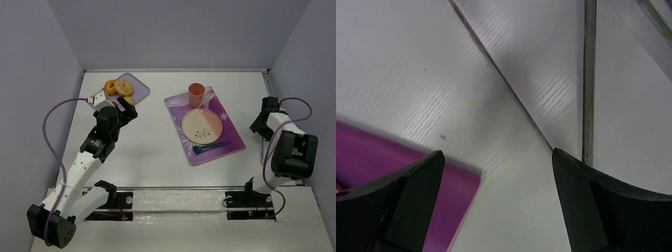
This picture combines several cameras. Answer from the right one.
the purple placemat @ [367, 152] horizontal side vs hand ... left
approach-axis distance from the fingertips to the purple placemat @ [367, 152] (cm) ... 3.3
